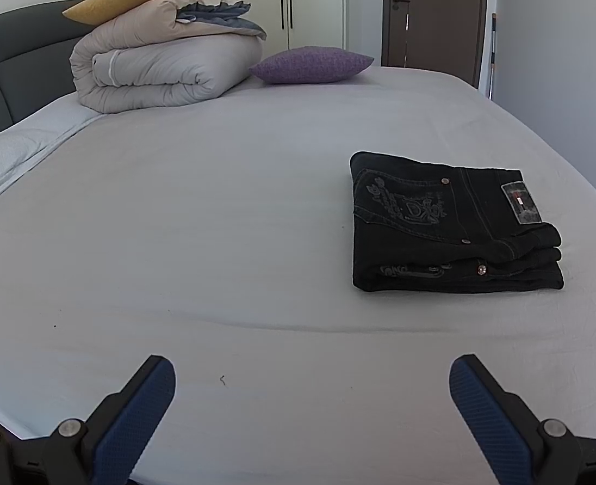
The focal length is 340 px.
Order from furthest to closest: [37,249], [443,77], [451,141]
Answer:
1. [443,77]
2. [451,141]
3. [37,249]

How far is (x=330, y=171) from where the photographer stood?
561 millimetres

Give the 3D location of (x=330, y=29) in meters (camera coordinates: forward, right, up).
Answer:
(3.168, 0.329, 2.341)

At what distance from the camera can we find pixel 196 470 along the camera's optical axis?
0.190 m

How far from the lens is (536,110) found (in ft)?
7.420

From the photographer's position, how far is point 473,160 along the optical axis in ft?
1.905

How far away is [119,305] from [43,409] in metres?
0.147

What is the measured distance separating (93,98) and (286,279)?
1380 millimetres

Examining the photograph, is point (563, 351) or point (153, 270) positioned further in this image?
point (153, 270)

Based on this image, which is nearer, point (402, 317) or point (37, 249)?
point (402, 317)

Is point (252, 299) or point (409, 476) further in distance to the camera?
point (252, 299)

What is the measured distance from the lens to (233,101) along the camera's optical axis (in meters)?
1.026

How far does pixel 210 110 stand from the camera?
3.161 ft

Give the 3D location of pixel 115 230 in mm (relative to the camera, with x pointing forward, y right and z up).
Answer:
(456, -276, 21)

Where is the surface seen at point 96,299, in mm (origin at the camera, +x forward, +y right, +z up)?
(340, -236, -63)

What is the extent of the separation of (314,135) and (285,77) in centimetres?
63.6

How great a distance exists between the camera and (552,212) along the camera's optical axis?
1.414 feet

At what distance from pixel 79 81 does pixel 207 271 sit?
1436mm

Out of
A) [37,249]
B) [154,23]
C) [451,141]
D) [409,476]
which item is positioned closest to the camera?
[409,476]

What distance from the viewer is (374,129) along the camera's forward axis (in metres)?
0.728

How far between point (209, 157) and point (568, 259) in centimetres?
64.4

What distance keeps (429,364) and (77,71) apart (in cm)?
170.3

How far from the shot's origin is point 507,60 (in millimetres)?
2652
